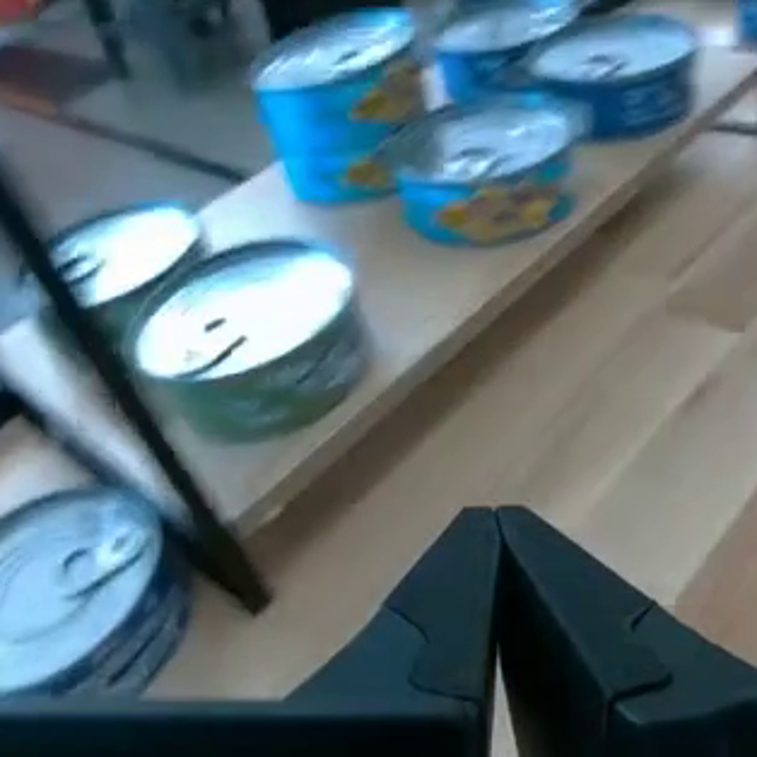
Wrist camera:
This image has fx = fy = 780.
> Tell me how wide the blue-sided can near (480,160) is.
About 3.0 inches, judging by the image.
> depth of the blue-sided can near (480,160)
About 13.4 inches.
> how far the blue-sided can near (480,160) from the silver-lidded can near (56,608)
It's about 9.6 inches.
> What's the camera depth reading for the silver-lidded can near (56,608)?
Roughly 10.4 inches from the viewpoint.
